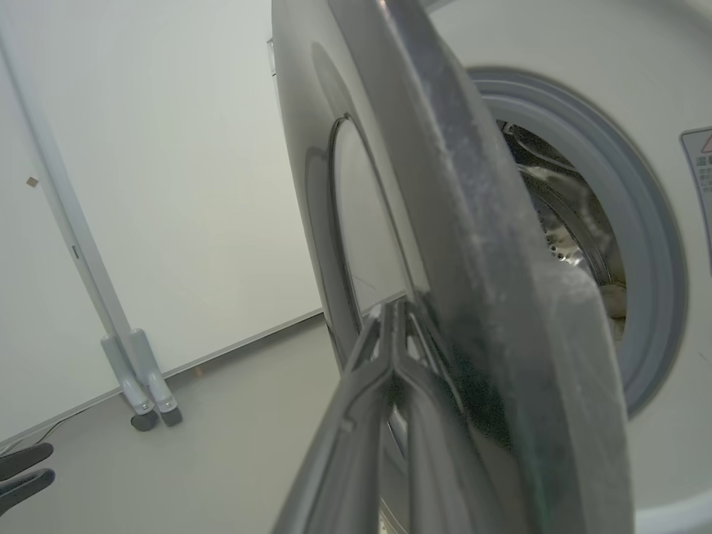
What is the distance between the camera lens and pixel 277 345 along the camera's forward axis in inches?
53.42

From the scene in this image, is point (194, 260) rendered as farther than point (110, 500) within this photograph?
Yes

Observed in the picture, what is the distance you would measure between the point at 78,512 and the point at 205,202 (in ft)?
2.568

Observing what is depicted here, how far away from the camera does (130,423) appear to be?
108.4 cm

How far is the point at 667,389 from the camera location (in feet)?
0.720

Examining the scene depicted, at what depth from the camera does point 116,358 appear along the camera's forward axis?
1088 millimetres

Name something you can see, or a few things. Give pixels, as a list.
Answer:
- door (487, 222)

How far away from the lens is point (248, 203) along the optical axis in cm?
117.2

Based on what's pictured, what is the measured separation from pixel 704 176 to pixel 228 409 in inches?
44.41

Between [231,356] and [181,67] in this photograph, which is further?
[231,356]

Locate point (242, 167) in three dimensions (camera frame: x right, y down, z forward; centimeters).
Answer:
(-33.6, -29.9, 114.0)

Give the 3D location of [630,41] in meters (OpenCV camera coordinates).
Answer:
(0.147, -0.122, 0.176)

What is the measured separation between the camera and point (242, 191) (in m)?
1.157

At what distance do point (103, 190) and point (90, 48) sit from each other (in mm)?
333

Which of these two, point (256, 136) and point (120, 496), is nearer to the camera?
point (120, 496)

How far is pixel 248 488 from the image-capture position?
2.539 ft

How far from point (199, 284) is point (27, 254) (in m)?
0.398

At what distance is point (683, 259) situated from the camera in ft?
0.624
